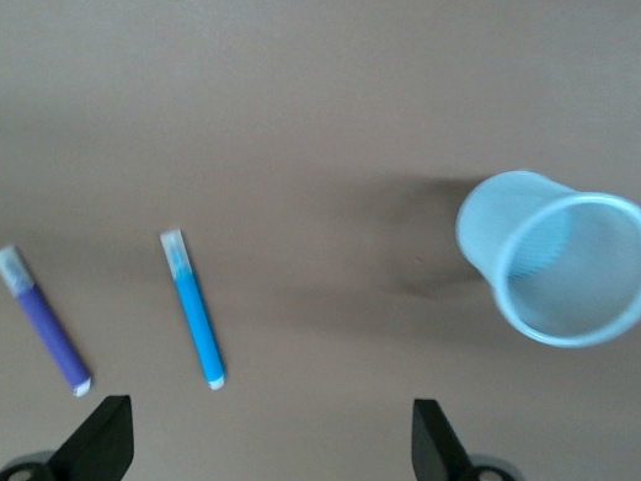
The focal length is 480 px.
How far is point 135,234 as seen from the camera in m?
0.36

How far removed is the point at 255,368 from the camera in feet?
1.29

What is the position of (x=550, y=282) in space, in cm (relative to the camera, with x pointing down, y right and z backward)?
(3.0, 16.3, -34.0)

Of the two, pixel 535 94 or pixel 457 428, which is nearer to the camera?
pixel 535 94

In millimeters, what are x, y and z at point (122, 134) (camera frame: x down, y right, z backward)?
(-76, -142, -337)

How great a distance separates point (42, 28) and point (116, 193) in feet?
0.40

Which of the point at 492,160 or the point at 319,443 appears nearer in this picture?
the point at 492,160

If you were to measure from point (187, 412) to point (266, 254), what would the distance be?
16.2cm

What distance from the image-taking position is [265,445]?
16.31 inches

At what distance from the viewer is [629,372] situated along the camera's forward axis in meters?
0.39

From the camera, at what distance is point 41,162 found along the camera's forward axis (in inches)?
13.50

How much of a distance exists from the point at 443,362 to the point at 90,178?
308mm

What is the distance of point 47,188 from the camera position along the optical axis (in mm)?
349

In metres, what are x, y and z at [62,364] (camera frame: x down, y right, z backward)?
(0.101, -0.210, -0.379)

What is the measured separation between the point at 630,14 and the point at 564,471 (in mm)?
366

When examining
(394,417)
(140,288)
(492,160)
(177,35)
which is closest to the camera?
(177,35)

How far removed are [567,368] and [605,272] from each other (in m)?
0.12

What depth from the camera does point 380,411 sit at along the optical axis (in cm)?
40.2

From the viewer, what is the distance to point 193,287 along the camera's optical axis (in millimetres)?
366

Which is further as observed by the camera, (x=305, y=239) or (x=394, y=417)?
(x=394, y=417)

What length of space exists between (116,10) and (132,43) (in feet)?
0.07

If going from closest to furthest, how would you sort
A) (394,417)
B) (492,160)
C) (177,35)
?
(177,35) → (492,160) → (394,417)

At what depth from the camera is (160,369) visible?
0.39m
